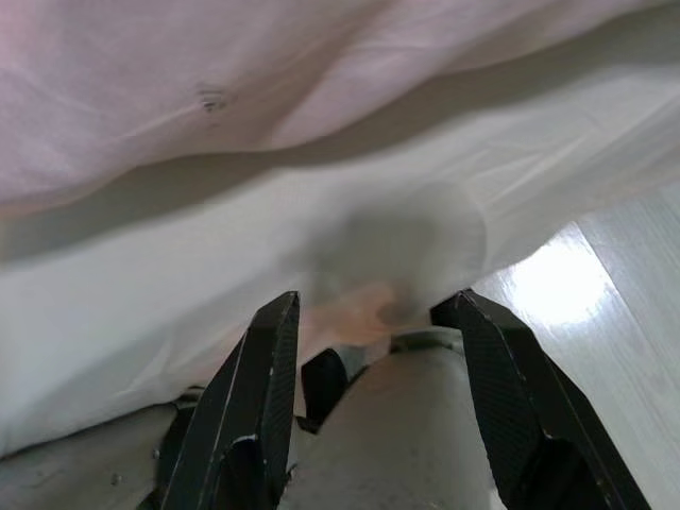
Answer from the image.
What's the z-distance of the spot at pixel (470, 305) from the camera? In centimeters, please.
Roughly 10.3cm.
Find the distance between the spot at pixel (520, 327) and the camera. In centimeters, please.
About 8.8cm from the camera.
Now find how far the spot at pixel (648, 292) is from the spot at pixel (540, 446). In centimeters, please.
Straight line: 58.3cm.
